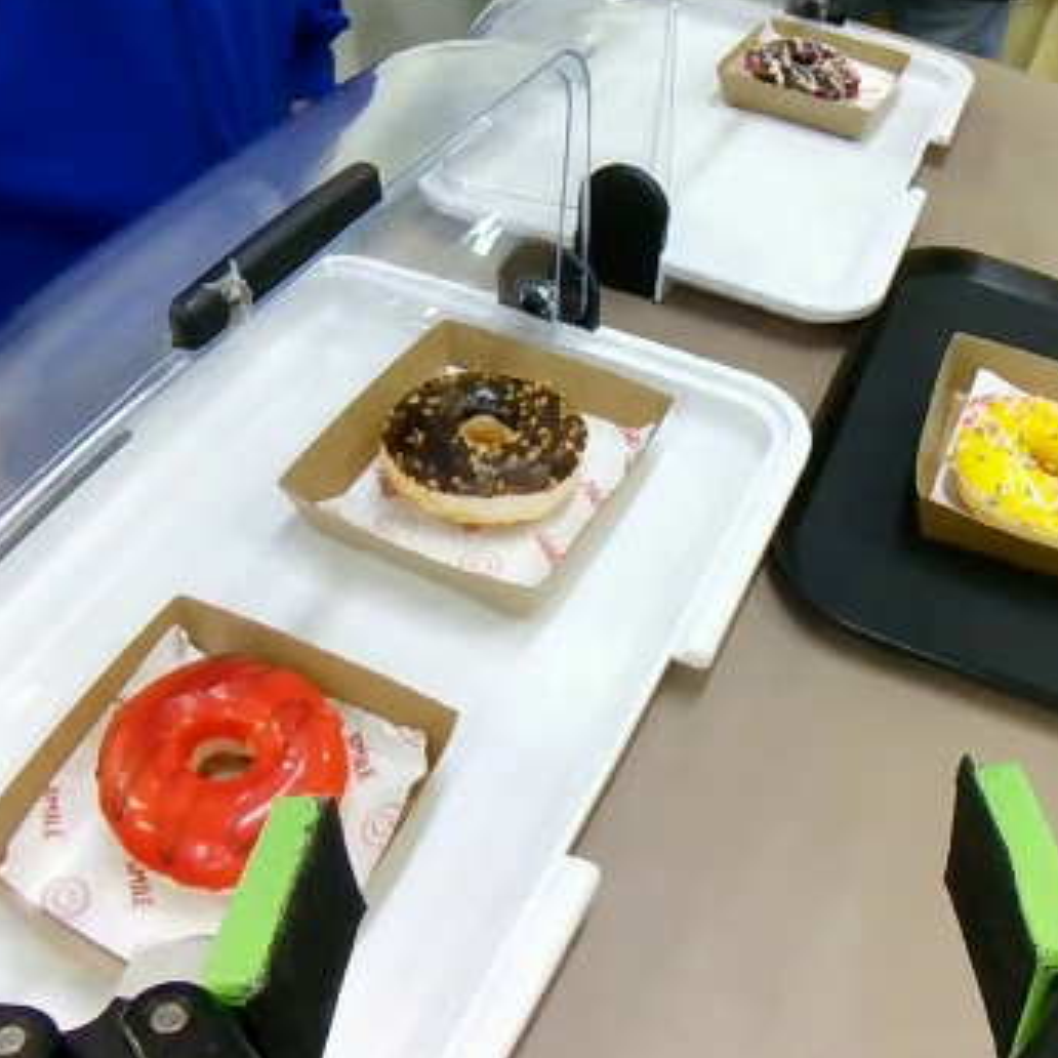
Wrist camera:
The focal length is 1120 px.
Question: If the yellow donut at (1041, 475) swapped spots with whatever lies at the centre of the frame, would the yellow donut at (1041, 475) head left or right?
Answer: left

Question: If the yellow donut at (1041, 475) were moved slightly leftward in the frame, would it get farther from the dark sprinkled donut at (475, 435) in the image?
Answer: no

